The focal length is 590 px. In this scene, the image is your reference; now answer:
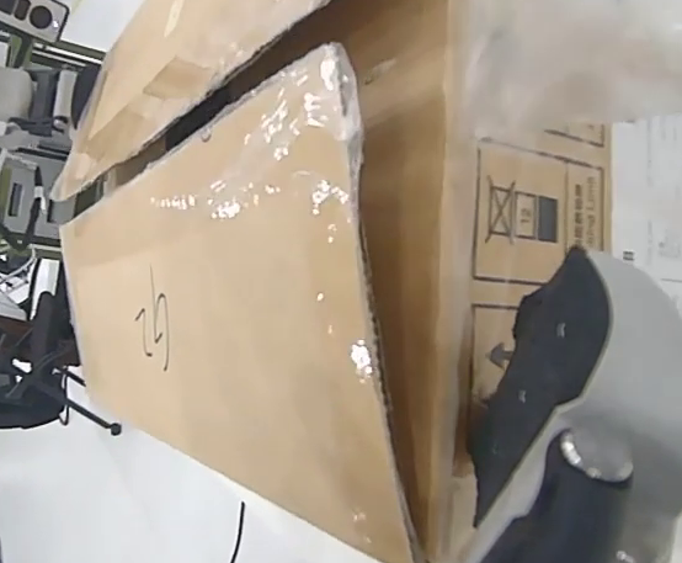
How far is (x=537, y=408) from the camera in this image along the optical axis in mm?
88

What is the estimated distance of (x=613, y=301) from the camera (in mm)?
88

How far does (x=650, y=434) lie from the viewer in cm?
8.0

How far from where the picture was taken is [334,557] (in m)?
0.423

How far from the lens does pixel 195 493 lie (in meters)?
1.874

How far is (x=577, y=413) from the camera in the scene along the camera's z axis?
8.1cm

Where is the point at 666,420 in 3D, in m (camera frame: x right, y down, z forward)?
(0.041, 0.018, 0.080)

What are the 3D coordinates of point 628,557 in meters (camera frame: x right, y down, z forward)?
(0.035, 0.034, 0.077)

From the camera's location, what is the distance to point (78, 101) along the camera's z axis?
376 millimetres

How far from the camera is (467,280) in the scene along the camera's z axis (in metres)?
0.127

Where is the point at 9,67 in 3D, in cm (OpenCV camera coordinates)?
(-22.9, -14.8, 36.7)

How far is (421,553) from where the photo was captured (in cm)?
12.1
